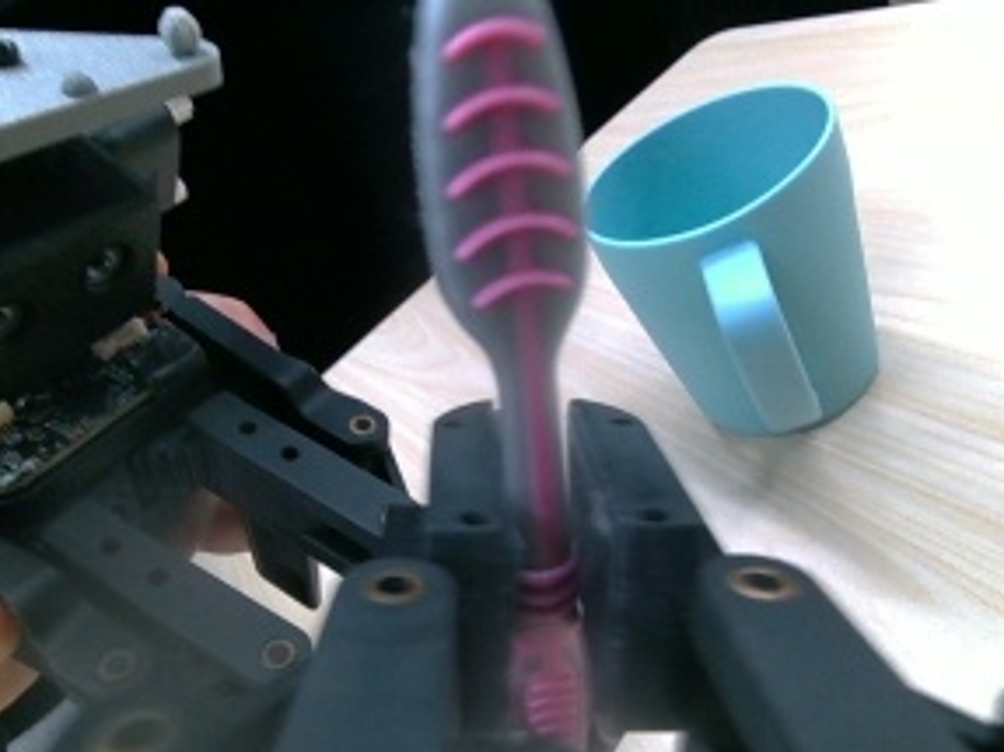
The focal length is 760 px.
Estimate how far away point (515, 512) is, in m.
0.087
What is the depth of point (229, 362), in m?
0.164
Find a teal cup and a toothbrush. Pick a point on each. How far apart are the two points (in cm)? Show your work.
Teal cup: pixel (781, 334), depth ≈ 21.0 cm
Toothbrush: pixel (498, 134), depth ≈ 7.4 cm
Offset in the image plane ≈ 8.5 cm
Depth offset = 21.0 - 7.4 = 13.6 cm
Total distance = sqrt(offset in the image plane^2 + depth offset^2) = sqrt(8.5^2 + 13.6^2) = 16.0 cm
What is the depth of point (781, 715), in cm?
5.4
